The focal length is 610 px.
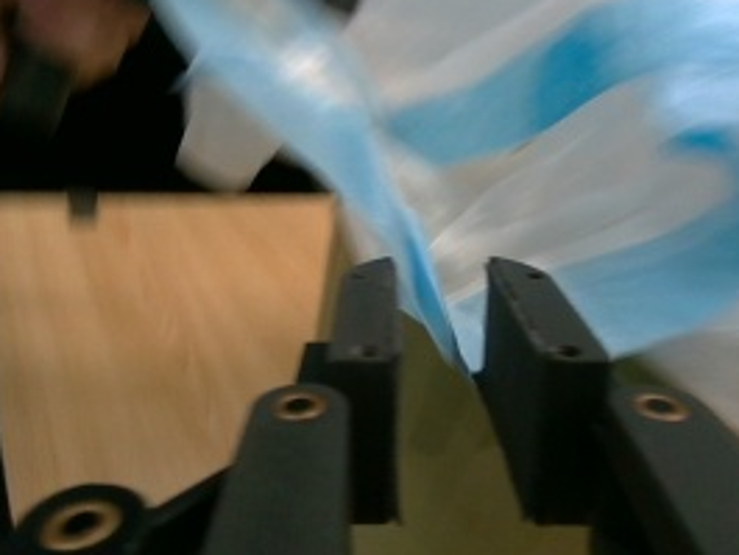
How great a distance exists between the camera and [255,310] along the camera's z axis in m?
0.447

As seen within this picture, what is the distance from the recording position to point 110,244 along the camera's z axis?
471mm

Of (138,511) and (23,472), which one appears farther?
(23,472)

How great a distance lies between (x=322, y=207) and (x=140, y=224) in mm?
186

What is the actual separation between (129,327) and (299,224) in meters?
0.220

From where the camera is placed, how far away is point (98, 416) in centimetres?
32.9

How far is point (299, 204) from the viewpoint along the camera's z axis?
61.6 centimetres

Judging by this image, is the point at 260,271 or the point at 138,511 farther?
the point at 260,271

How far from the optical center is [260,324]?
17.04 inches

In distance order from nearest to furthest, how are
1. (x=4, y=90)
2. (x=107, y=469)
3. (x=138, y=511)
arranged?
(x=138, y=511) < (x=4, y=90) < (x=107, y=469)

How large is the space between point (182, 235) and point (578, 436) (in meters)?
0.474

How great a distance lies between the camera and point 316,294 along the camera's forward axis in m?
0.484

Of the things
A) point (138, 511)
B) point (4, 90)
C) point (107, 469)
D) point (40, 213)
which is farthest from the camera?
point (40, 213)

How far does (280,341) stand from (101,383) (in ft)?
0.385

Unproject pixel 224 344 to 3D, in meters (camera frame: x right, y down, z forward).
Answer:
(-0.096, 0.044, 0.406)

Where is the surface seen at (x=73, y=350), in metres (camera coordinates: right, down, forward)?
(-0.176, 0.043, 0.367)

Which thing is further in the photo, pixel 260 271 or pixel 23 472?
pixel 260 271

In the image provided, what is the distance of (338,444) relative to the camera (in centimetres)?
6.6

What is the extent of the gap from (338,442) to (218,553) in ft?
0.054

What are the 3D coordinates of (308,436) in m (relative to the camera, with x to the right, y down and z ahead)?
(-0.007, 0.018, 0.067)

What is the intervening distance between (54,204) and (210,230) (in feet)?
0.407

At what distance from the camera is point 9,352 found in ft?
1.157

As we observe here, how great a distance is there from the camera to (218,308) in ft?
1.437
